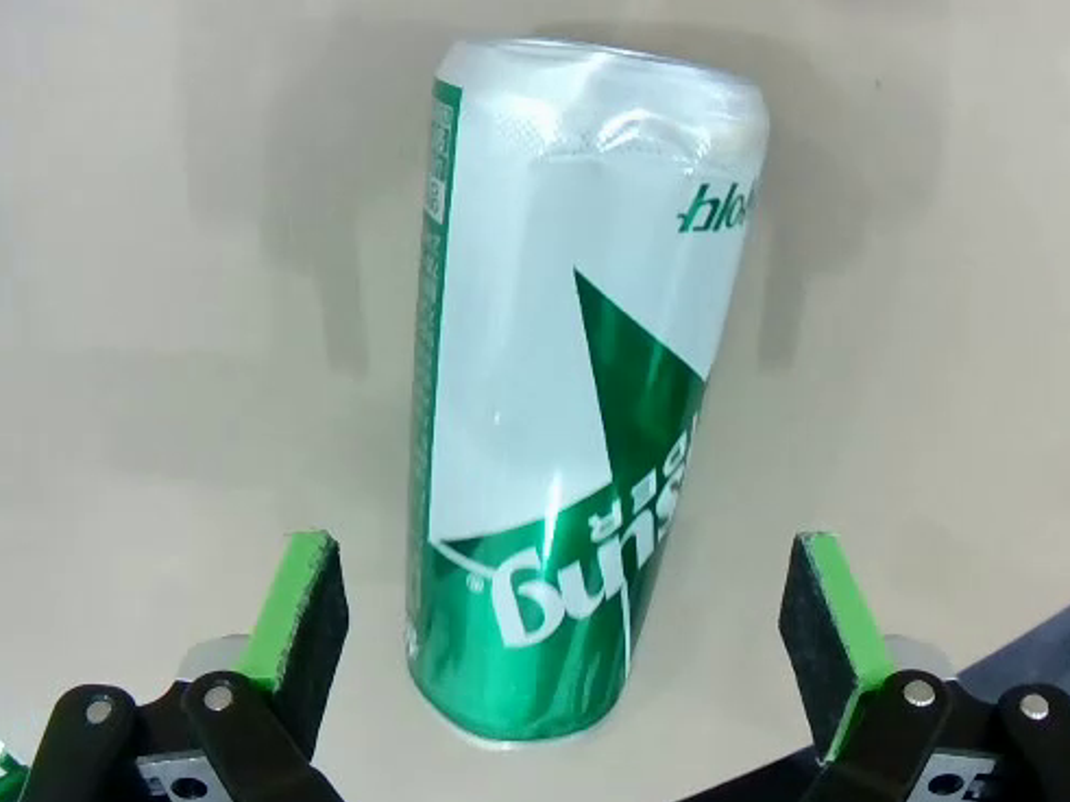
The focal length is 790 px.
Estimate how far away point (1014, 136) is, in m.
0.15
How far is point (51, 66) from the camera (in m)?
0.14
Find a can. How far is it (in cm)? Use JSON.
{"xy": [593, 177], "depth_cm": 10.4}
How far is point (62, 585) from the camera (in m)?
0.21
